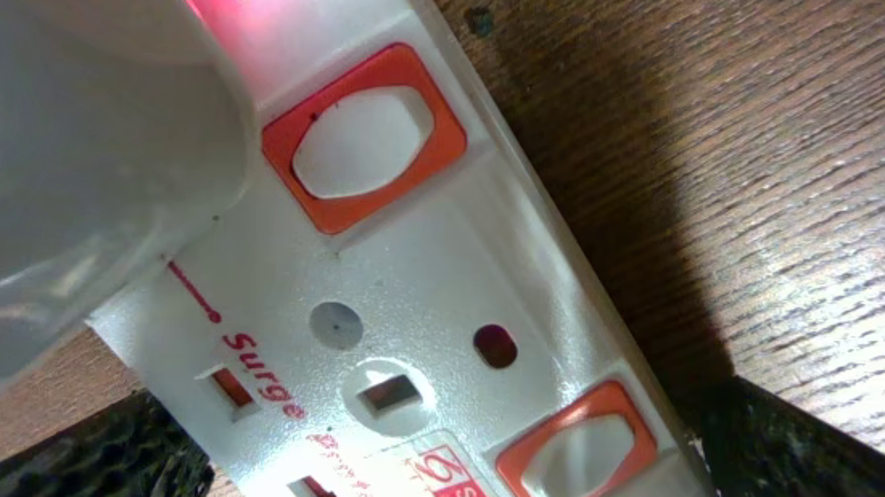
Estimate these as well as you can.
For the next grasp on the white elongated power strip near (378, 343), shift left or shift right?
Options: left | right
left
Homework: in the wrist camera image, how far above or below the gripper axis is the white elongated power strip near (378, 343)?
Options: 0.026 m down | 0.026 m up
0.026 m up
